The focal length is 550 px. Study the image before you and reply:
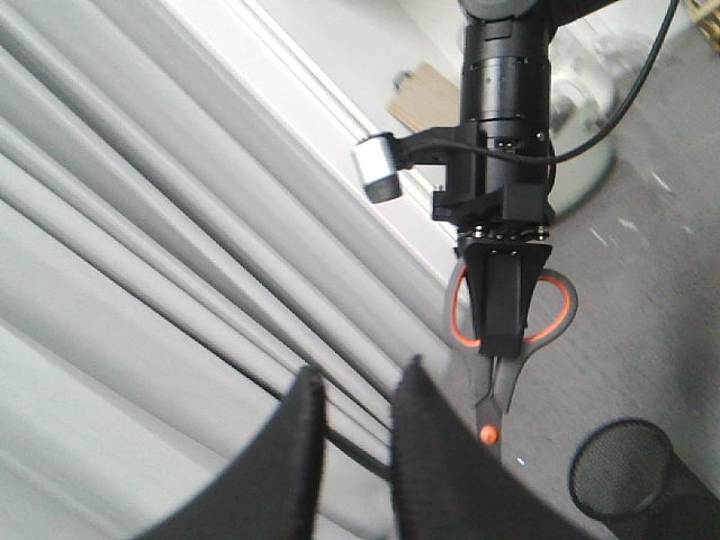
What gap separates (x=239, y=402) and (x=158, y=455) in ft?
0.368

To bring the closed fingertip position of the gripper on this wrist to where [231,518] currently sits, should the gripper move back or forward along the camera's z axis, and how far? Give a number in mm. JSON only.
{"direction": "back", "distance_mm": 53}

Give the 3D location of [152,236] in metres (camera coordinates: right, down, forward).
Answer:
(-0.260, -0.014, 0.695)

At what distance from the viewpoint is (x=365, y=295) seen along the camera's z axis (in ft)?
2.801

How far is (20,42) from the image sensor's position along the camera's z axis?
2.162ft

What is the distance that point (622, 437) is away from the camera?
445 millimetres

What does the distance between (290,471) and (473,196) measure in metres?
0.256

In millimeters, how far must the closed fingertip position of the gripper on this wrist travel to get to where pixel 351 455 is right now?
746

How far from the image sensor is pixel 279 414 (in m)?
0.089

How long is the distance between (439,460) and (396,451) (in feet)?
0.078

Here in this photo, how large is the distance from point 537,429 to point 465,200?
0.451m

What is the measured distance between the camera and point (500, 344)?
31.6cm

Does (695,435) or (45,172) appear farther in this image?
(45,172)

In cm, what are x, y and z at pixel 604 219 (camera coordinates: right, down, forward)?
(38.3, -4.4, 87.6)

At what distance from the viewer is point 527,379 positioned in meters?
0.742

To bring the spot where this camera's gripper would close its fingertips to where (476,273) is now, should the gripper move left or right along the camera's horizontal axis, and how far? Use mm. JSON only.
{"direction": "right", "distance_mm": 66}

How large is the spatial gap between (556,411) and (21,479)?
0.569m

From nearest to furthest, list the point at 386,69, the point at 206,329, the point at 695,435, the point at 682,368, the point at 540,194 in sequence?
1. the point at 540,194
2. the point at 695,435
3. the point at 682,368
4. the point at 206,329
5. the point at 386,69

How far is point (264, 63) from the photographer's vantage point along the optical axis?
88.6 cm

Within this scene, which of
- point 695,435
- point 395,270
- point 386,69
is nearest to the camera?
point 695,435

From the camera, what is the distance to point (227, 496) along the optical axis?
0.068m

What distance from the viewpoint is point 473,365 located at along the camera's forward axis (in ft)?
1.077

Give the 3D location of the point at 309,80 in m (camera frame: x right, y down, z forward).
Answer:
(-0.085, -0.282, 0.936)

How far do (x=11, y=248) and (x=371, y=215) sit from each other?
508mm

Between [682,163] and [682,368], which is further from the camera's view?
[682,163]

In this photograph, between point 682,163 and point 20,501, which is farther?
point 682,163

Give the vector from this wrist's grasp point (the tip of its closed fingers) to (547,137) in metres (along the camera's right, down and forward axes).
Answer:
(0.107, -0.096, 0.202)
